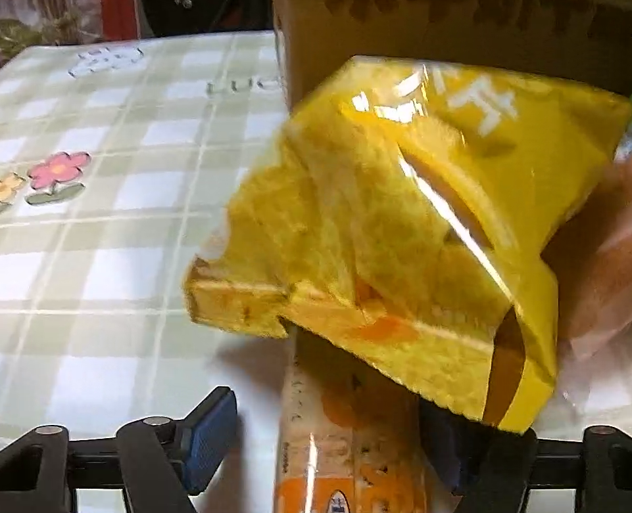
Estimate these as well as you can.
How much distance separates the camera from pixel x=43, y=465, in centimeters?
7.4 centimeters
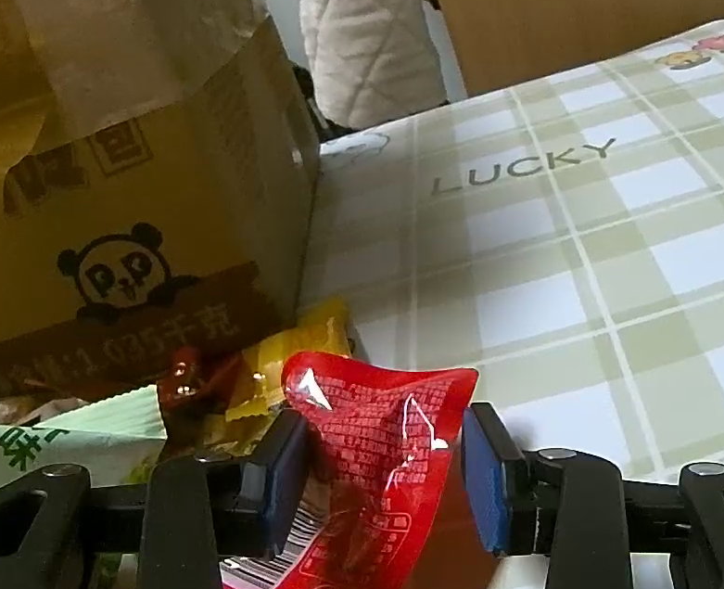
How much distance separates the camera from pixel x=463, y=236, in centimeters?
29.4 centimeters
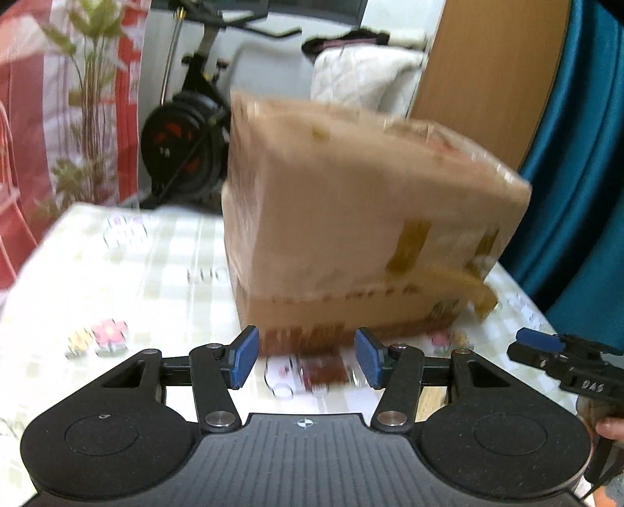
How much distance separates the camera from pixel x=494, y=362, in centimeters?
35.2 centimeters
